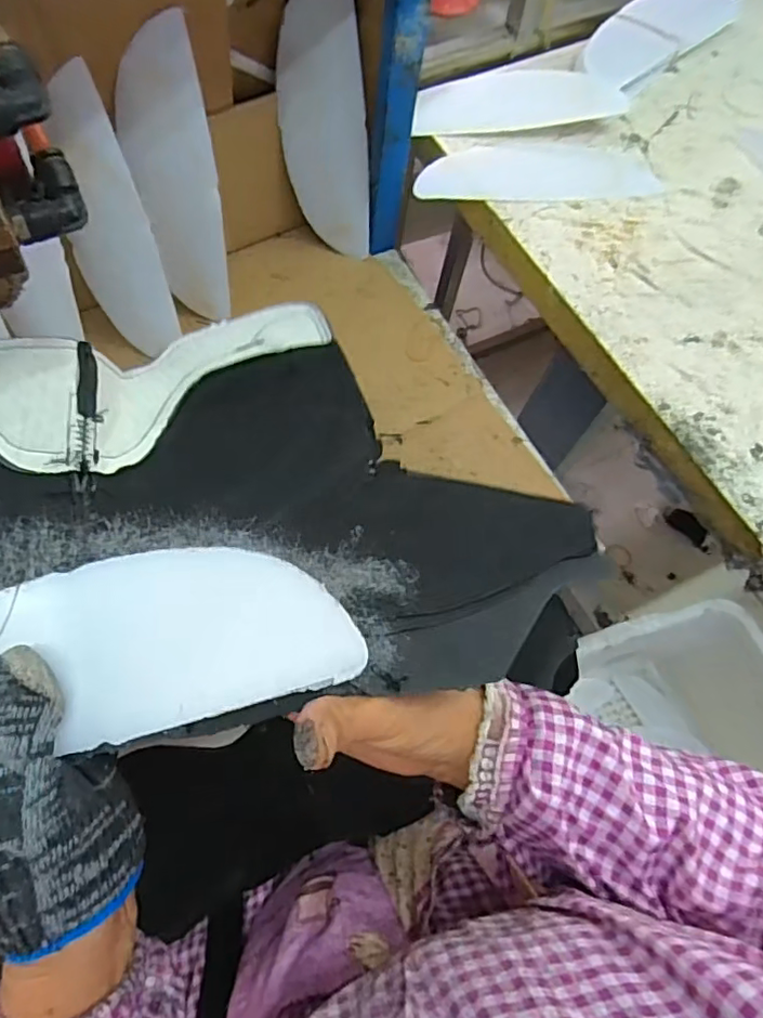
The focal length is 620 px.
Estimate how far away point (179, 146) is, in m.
0.506
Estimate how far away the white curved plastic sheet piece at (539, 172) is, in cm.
59.3
